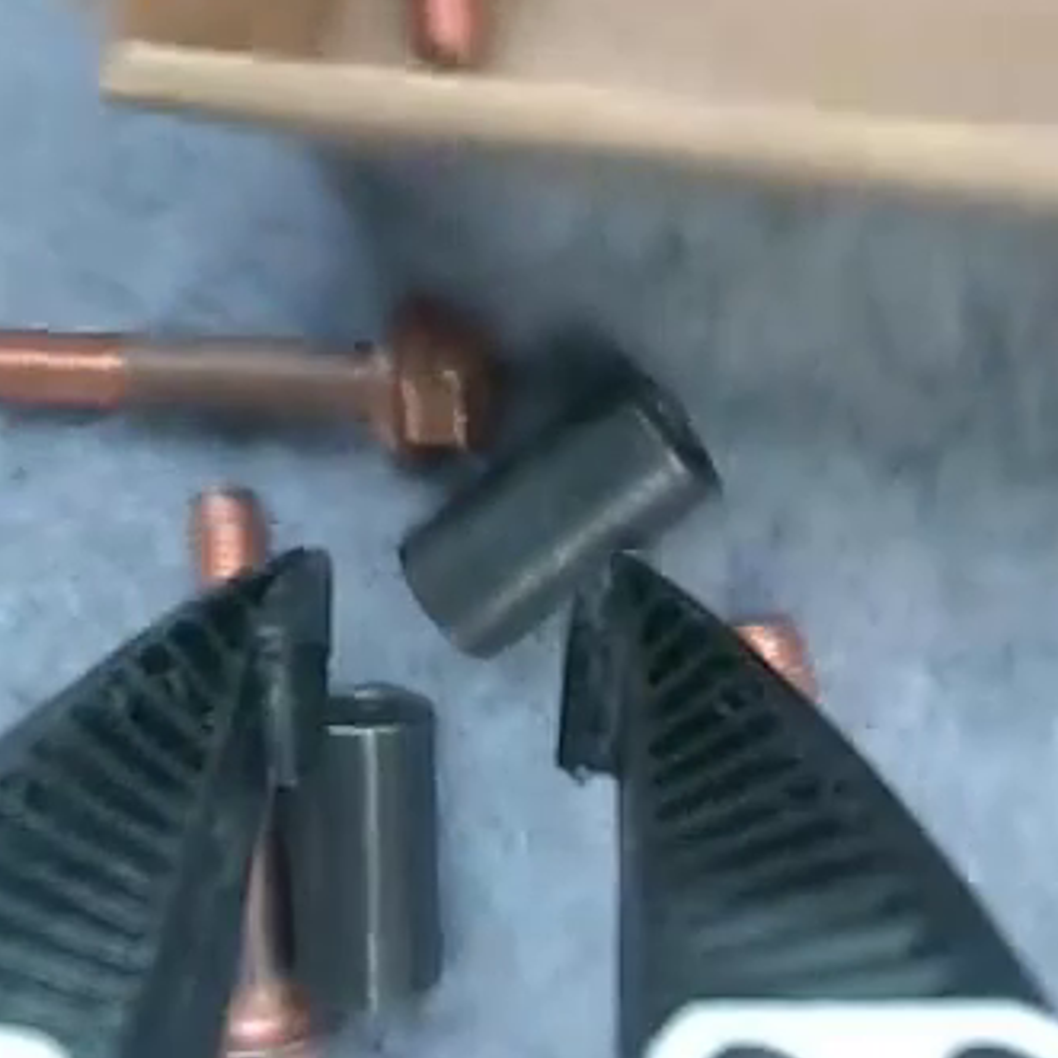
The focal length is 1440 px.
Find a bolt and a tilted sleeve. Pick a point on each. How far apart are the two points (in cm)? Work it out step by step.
Bolt: at (215, 378), depth ≈ 17.9 cm
Tilted sleeve: at (564, 503), depth ≈ 16.0 cm
Gap in the image plane ≈ 4.4 cm
Depth gap = 17.9 - 16.0 = 1.9 cm
Straight-line distance = √(gap in the image plane² + depth gap²) = √(4.4² + 1.9²) = 4.8 cm
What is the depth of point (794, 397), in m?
0.166
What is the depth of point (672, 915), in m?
0.084
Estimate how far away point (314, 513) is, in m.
0.185
